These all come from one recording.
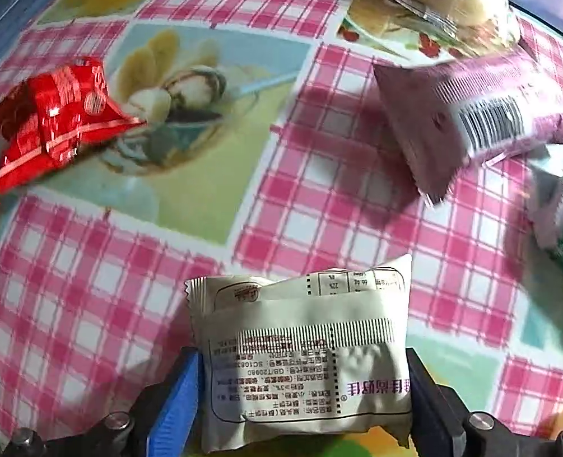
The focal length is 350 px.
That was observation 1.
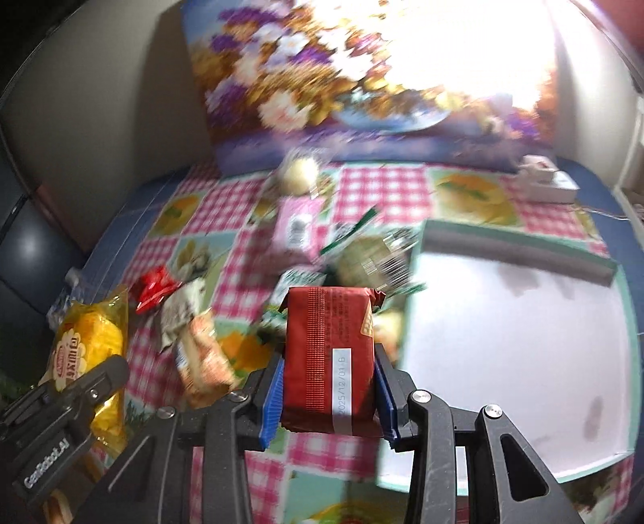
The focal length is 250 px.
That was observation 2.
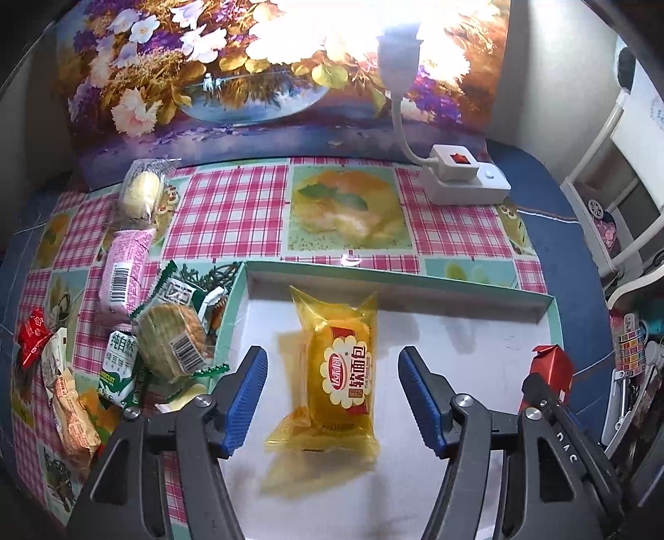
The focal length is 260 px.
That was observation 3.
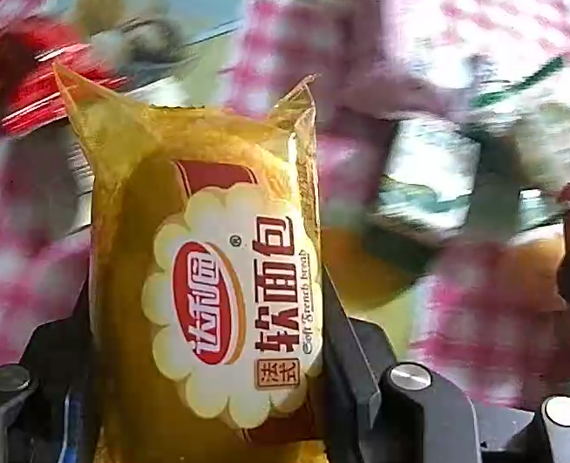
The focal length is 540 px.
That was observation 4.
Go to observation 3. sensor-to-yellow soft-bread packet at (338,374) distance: 13.8 cm.
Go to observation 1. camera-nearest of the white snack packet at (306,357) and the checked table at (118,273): The white snack packet.
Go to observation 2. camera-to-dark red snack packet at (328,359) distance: 9.9 cm.
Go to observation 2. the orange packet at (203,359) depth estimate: 17.9 cm.
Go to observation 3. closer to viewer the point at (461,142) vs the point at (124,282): The point at (124,282).
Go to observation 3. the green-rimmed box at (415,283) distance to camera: 18.8 cm.
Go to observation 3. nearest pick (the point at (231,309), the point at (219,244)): The point at (231,309).
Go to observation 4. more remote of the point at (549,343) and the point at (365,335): The point at (549,343).
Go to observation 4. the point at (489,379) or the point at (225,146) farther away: The point at (489,379).
